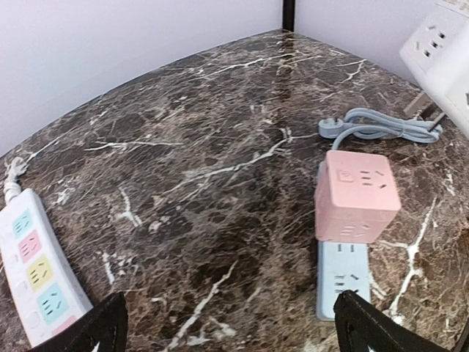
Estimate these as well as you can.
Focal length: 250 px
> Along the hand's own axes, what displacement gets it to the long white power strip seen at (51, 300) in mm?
left: 175, down: 96, forward: 54
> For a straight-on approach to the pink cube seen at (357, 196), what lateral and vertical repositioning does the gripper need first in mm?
right: 94, up: 3
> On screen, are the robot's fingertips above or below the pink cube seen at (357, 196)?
below
